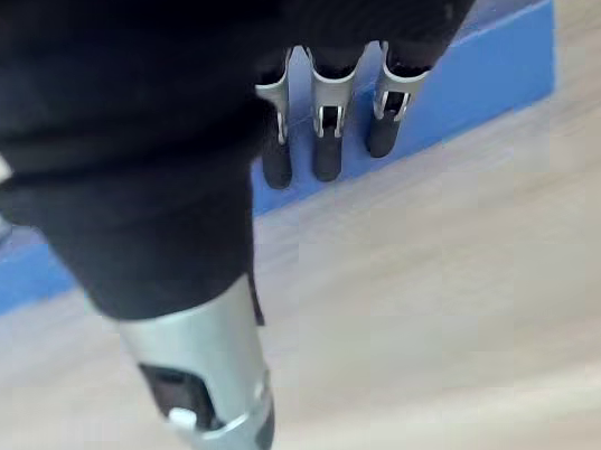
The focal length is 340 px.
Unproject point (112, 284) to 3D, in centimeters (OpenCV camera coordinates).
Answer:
(-2.8, 0.9, 5.0)

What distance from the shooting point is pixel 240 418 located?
0.063 meters

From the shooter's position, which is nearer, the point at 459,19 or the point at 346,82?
the point at 459,19

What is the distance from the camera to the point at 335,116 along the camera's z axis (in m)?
0.133

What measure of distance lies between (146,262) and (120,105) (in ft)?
0.069

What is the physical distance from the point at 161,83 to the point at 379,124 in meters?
0.112

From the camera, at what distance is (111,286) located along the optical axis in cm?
5.0

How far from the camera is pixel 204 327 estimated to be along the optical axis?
5.4cm

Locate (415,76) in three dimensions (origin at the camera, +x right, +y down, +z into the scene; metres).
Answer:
(0.037, -0.047, 0.112)

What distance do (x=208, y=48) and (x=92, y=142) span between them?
19 millimetres

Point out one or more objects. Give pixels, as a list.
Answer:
- blue folder (477,57)

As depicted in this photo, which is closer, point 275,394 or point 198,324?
point 198,324

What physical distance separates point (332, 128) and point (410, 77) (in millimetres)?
35

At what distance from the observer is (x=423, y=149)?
0.169 meters

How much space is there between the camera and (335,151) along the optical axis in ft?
0.490

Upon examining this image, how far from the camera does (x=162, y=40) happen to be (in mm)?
40

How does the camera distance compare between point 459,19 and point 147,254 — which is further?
point 459,19

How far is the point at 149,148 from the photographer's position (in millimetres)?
44
